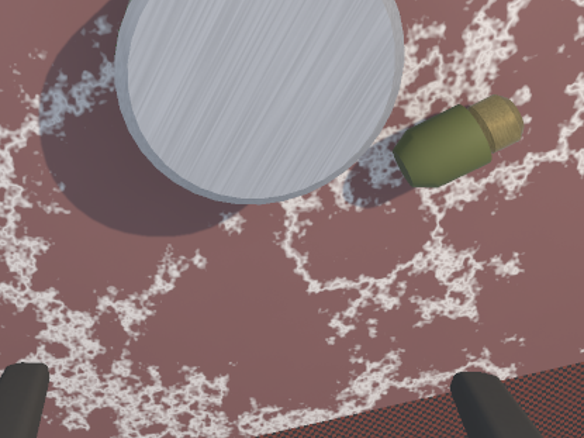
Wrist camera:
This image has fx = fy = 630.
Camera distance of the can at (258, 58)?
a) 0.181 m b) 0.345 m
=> a)
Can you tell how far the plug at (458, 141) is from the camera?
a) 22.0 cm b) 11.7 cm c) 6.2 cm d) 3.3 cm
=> a)
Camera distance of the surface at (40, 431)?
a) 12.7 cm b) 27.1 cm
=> b)
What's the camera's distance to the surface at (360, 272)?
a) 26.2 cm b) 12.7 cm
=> a)
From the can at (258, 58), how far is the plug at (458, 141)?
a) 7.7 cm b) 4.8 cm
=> a)
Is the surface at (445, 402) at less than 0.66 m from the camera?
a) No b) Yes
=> a)
